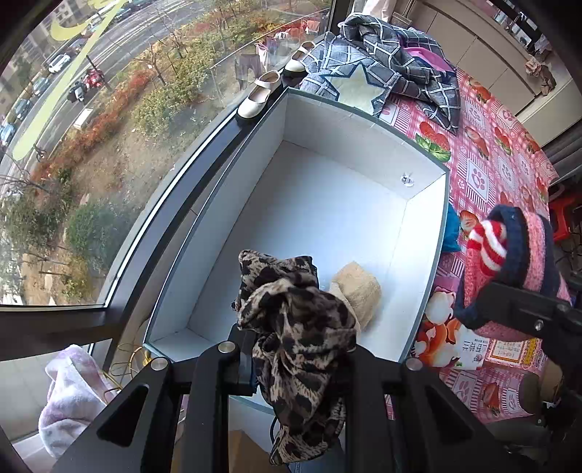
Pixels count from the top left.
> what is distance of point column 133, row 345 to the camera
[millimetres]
About 626mm from the camera.
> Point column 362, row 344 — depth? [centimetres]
Point column 362, row 344 sits about 23.6cm away.
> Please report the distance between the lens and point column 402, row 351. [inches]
Roughly 6.2in from the viewpoint.
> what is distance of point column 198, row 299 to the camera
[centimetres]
Depth: 24.4cm.
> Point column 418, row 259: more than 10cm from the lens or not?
Yes.
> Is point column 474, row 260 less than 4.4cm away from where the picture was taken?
No.
